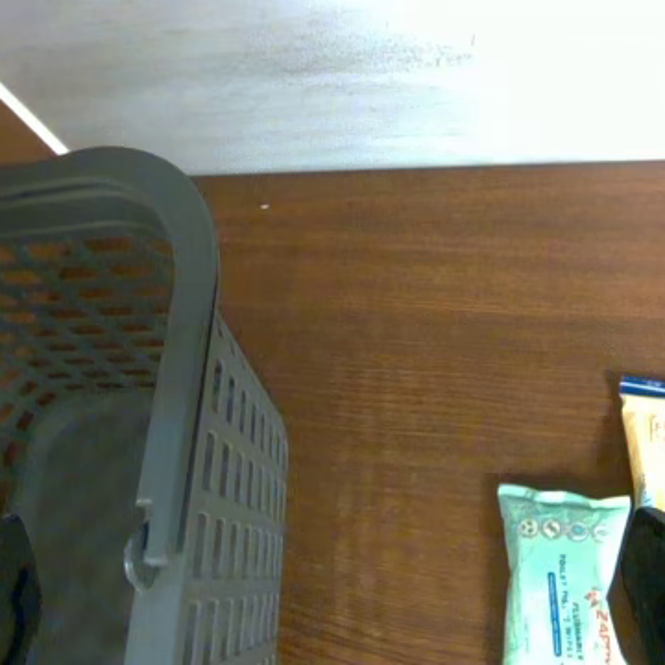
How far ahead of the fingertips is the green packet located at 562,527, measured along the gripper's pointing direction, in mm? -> 230
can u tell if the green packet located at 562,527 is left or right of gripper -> right
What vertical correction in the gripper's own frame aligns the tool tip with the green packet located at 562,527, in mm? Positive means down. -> 218
